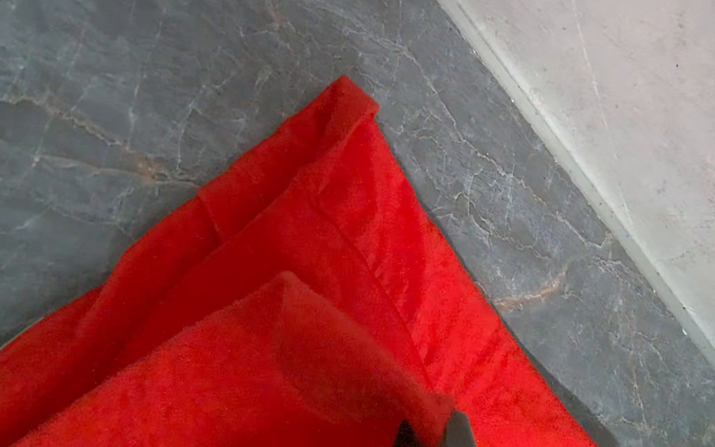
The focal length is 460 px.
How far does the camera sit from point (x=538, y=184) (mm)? 308 mm
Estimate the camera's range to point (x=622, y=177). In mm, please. 338 mm
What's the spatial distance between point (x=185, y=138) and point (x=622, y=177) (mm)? 312 mm
